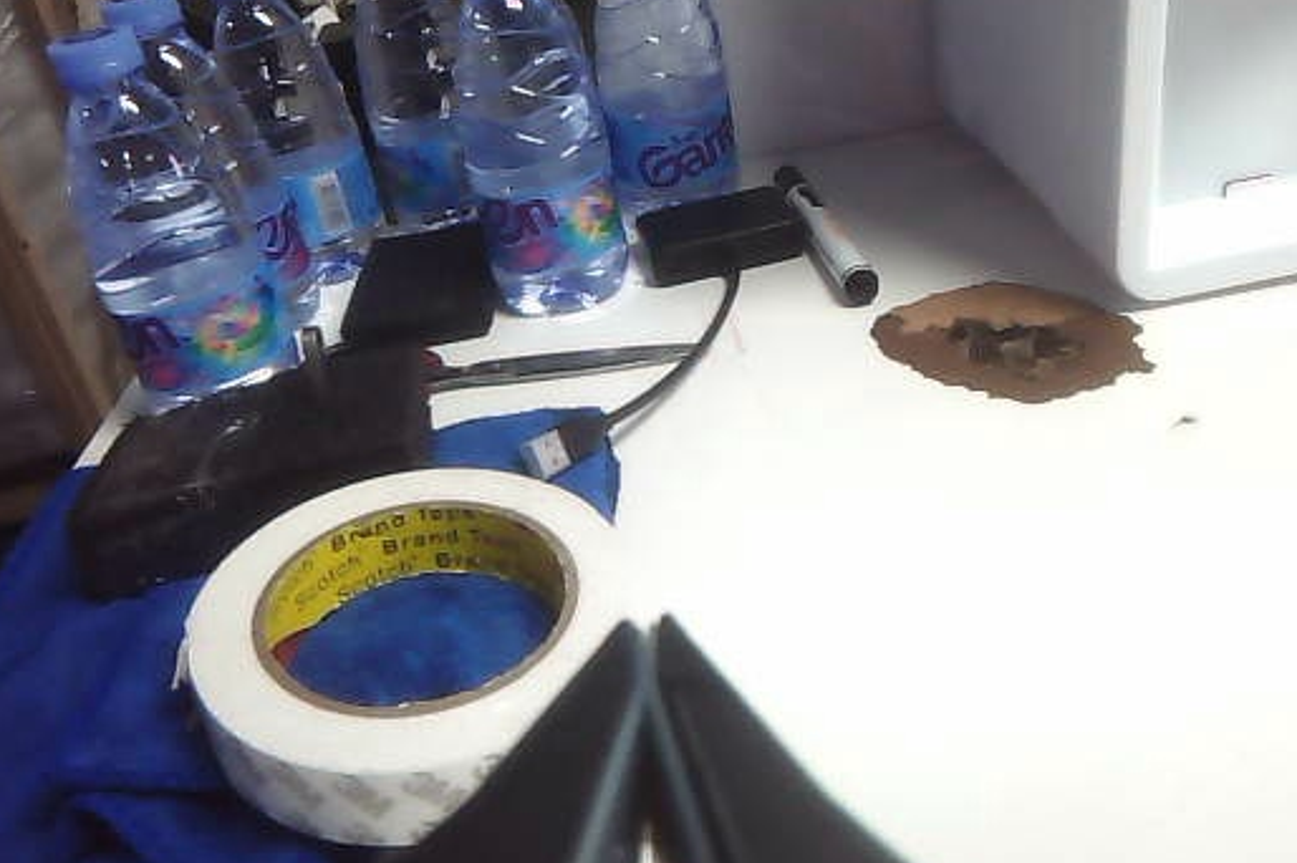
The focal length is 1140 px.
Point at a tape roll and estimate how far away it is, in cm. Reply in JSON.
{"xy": [354, 773], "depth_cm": 25.3}
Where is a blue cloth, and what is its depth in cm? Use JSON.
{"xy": [51, 816], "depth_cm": 29.9}
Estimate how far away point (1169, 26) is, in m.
0.416
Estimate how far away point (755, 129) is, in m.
0.668
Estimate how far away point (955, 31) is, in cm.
59.5
